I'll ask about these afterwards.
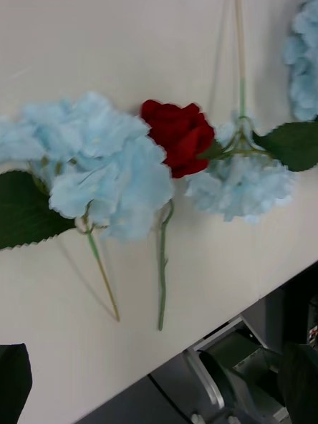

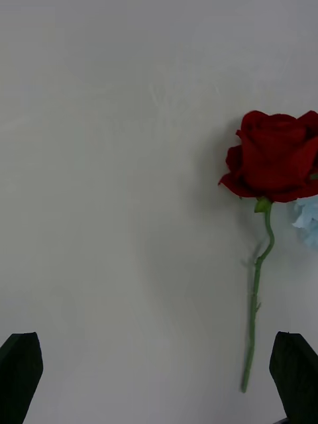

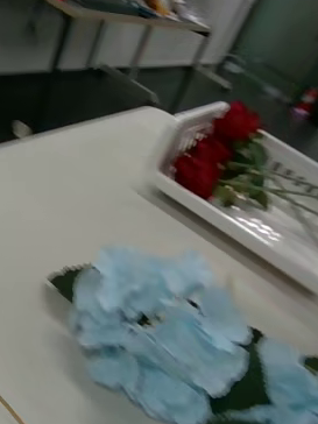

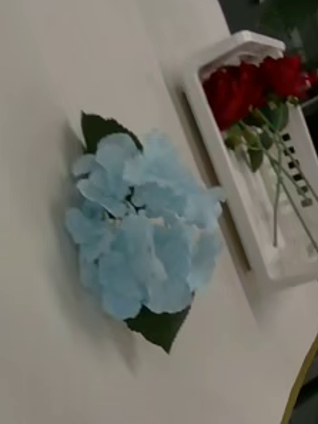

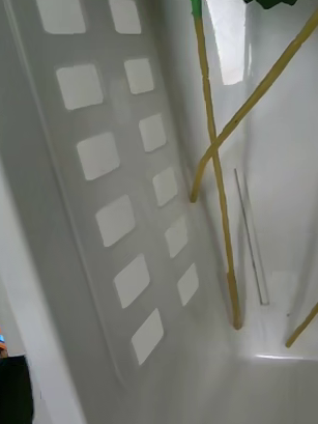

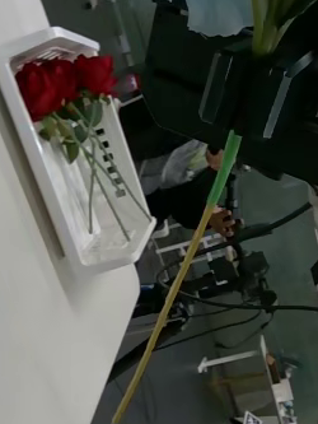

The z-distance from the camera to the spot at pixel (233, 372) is 223 in.
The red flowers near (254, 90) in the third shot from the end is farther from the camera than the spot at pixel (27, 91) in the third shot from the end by 14 in.
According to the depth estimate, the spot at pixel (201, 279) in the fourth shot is 20 in from the camera.
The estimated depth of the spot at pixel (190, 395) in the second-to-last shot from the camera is 8 in.
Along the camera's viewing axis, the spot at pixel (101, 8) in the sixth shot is 223 in out.
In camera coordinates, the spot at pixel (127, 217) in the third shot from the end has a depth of 19 in.
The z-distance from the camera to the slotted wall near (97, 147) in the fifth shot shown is 6 in.
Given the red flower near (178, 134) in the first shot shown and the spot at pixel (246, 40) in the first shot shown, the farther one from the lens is the spot at pixel (246, 40) in the first shot shown.
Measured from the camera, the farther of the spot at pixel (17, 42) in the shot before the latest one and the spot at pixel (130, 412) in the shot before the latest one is the spot at pixel (130, 412) in the shot before the latest one.
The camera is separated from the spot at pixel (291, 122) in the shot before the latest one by 7 in.
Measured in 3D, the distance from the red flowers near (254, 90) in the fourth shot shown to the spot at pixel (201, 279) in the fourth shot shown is 18 in.
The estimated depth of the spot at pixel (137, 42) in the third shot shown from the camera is 161 in.
